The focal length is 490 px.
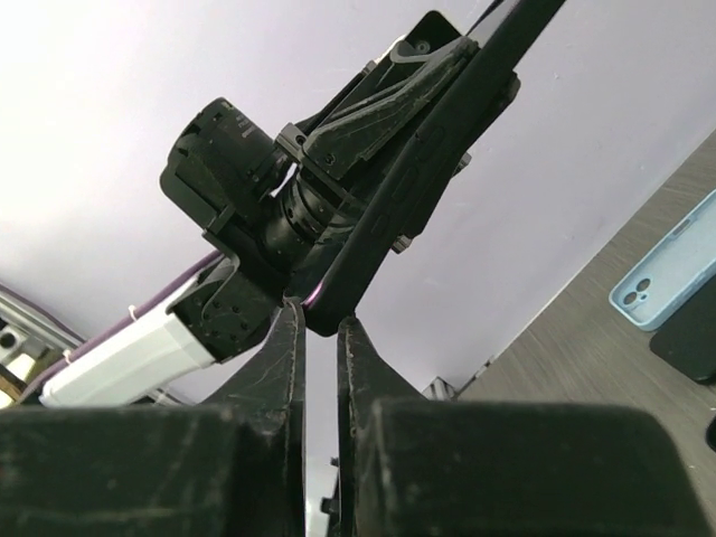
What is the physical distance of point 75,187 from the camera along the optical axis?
688 mm

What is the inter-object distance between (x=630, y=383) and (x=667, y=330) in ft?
0.182

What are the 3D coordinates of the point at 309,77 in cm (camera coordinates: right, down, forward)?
(-6.4, -24.8, 62.5)

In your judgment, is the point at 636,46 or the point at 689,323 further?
the point at 636,46

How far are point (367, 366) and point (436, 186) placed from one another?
0.105m

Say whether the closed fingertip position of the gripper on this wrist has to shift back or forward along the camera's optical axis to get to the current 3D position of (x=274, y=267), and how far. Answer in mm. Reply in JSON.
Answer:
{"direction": "forward", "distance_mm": 172}

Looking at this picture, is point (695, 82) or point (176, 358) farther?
point (695, 82)

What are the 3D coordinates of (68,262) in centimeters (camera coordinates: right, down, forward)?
(-45.0, -0.9, 72.7)

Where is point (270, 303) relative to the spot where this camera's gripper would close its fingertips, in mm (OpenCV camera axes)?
(-49, 6, 172)

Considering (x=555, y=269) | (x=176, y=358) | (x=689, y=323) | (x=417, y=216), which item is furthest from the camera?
(x=555, y=269)

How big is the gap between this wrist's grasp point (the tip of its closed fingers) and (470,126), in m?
0.075

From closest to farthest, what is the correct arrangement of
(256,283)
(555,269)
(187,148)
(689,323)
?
(187,148), (256,283), (689,323), (555,269)

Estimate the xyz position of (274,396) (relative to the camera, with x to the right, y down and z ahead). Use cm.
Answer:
(-1.4, 2.2, 8.3)

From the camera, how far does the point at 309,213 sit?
267 millimetres

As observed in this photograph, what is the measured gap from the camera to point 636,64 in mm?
610

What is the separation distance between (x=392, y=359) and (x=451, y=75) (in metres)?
0.635

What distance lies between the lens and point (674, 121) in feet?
2.066

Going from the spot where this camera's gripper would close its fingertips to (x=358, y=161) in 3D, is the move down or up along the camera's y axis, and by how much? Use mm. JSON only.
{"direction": "up", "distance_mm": 61}

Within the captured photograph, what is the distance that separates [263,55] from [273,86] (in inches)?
1.58

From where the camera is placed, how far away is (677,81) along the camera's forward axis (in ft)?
2.016

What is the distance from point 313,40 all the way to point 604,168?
41.5 cm

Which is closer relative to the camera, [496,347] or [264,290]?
[264,290]

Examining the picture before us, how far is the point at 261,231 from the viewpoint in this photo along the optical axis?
0.312 meters

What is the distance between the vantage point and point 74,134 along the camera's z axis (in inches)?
26.12

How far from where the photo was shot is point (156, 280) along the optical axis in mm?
729

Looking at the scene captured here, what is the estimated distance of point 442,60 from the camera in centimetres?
15.3

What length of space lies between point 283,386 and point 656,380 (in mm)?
426
